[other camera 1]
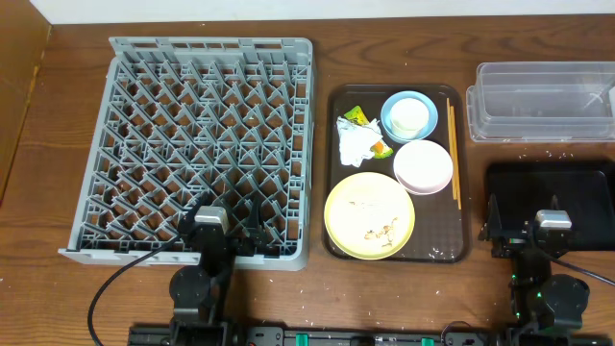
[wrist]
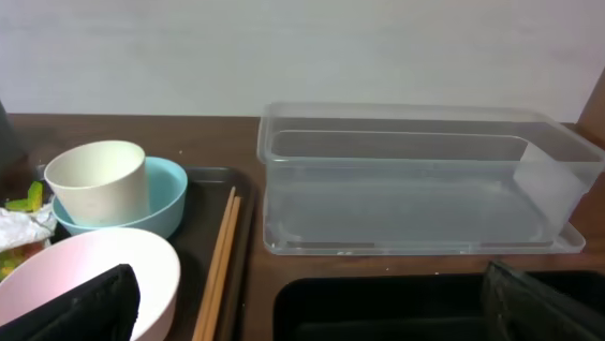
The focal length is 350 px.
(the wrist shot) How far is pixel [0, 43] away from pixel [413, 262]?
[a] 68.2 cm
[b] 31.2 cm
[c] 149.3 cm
a
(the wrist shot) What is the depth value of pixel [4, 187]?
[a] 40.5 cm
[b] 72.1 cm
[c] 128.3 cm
a
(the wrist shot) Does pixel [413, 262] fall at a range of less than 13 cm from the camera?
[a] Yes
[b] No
b
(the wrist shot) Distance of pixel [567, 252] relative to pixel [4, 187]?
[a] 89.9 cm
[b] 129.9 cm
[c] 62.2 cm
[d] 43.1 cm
c
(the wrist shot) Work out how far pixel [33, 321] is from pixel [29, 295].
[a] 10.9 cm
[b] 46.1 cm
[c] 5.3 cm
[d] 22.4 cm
d
